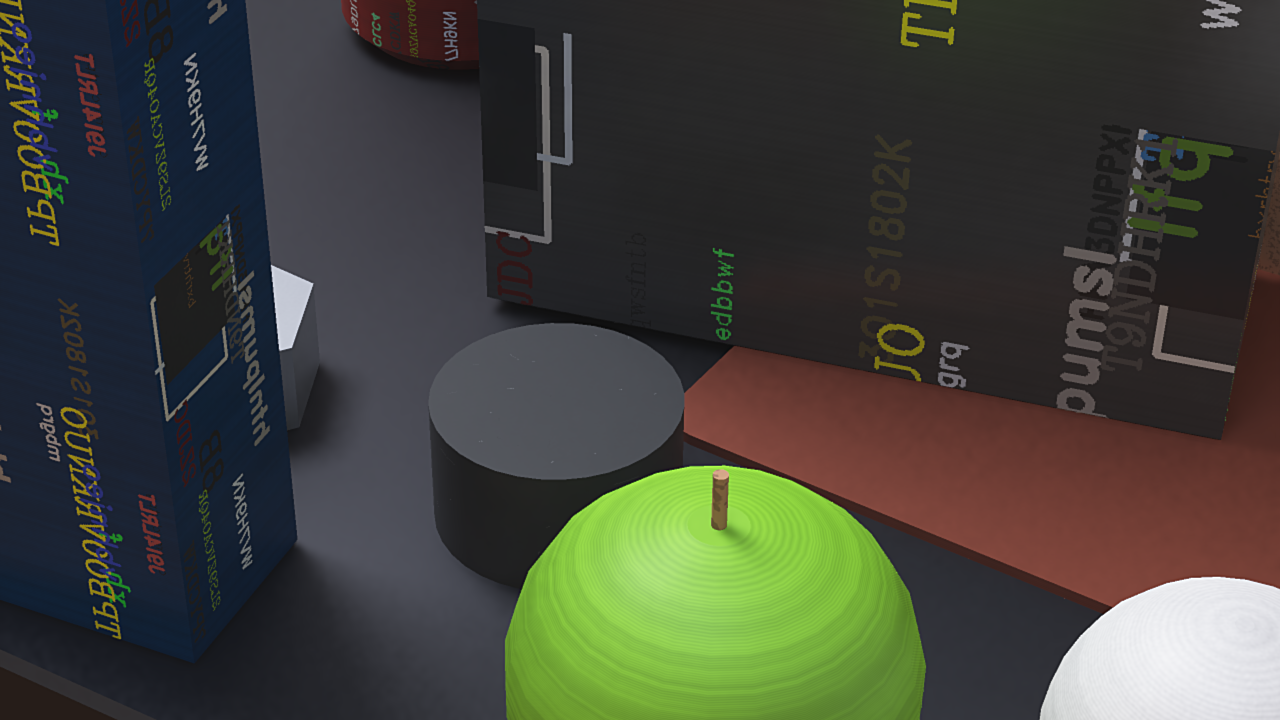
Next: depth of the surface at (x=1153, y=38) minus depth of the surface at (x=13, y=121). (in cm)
It's 6.3 centimetres farther away.
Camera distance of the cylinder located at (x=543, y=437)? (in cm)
Looks like 46.2 centimetres.
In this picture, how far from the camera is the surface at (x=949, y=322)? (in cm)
About 50.6 centimetres from the camera.
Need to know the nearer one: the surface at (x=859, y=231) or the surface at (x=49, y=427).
It's the surface at (x=49, y=427).
